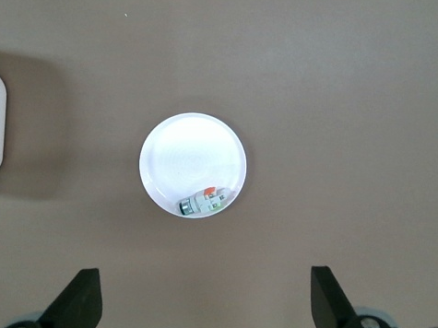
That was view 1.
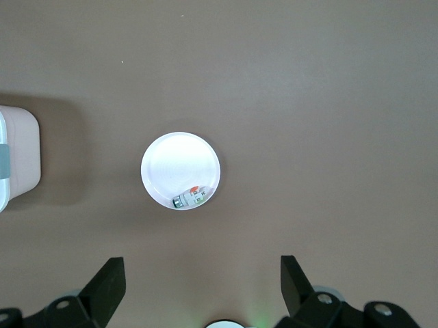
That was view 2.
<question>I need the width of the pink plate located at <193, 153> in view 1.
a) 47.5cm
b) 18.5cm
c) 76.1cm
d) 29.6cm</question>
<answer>b</answer>
